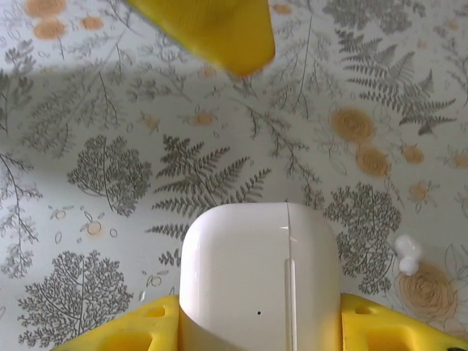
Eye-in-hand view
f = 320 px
Destination is the white earbud. Moving the white charging case at (259, 292) there: closer to the camera or farther from the camera?
Answer: Farther
In the wrist camera image, does the white earbud need to be moved right or left to be at the white charging case at (259, 292)?
Answer: Left
